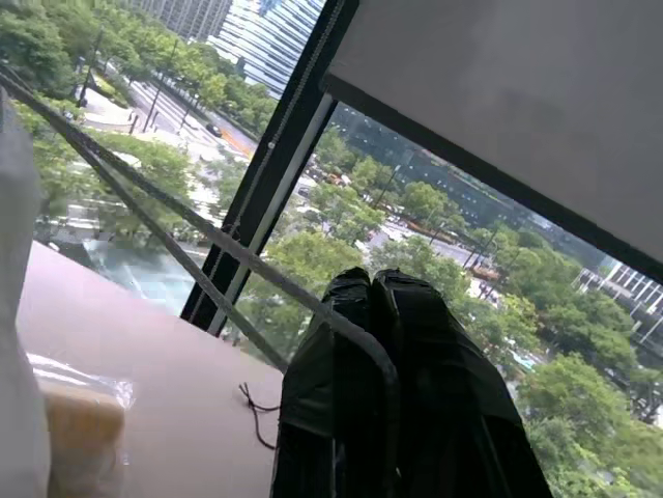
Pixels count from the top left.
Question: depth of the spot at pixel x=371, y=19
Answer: 63.6 centimetres

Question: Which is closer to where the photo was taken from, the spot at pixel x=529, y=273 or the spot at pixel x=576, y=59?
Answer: the spot at pixel x=576, y=59

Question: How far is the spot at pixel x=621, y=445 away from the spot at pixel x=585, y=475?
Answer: 9.8 centimetres

